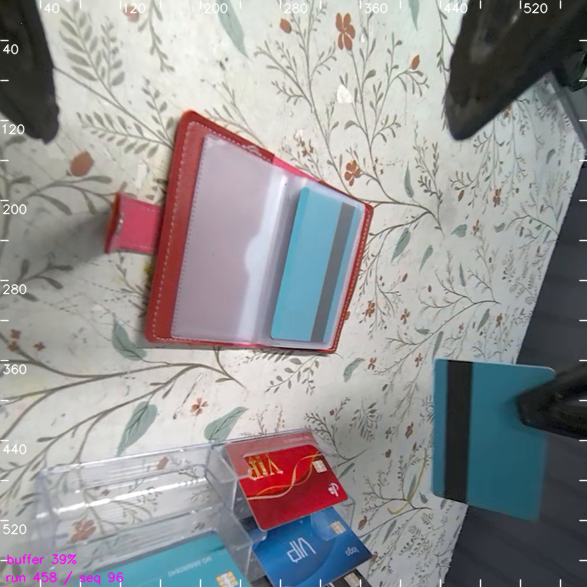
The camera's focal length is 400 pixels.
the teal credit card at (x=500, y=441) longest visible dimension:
84 mm
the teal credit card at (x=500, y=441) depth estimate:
215 mm
